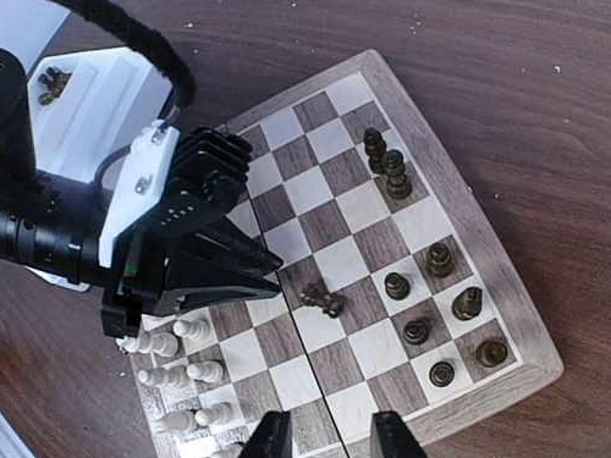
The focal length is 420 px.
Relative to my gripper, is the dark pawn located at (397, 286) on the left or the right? Looks like right.
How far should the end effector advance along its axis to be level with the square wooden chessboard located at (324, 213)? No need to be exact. 20 centimeters ahead.
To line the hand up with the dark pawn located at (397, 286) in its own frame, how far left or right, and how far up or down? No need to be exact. You'd move 4 centimeters right and 5 centimeters down.
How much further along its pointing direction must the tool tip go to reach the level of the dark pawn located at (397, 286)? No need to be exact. Estimated 14 centimeters.
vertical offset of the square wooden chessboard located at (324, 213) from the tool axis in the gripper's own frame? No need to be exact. You'd move 3 centimeters down.
